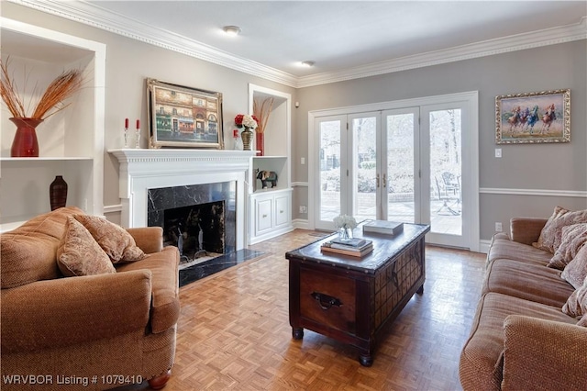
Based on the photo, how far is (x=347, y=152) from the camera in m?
5.25

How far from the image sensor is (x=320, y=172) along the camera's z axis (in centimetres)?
557

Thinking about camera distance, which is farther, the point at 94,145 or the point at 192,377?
the point at 94,145

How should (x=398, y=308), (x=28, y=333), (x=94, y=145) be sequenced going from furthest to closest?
(x=94, y=145), (x=398, y=308), (x=28, y=333)

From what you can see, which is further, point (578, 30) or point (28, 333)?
point (578, 30)

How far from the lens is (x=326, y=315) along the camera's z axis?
205 cm

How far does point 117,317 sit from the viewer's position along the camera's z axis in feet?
5.00

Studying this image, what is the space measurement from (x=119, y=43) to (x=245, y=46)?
4.70 ft

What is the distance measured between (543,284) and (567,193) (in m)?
2.57

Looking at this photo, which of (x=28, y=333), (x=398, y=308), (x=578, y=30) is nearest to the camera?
(x=28, y=333)

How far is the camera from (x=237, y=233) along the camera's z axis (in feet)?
14.4

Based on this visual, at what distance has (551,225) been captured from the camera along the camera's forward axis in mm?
2582

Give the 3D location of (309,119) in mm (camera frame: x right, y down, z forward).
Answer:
(276, -1299, 5617)

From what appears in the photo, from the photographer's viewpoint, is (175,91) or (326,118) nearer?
(175,91)

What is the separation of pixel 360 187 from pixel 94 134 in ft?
12.0

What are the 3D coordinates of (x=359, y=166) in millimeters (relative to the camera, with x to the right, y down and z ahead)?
(1033, -455, 5156)

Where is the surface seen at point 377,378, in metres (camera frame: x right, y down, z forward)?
(0.46, 0.99, 1.78)

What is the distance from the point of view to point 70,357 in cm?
151

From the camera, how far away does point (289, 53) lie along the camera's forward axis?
4.36 meters

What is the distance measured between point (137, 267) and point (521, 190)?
14.0 ft

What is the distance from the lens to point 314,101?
5.56m

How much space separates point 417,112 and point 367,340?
362 cm

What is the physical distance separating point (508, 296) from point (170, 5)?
3.43 metres
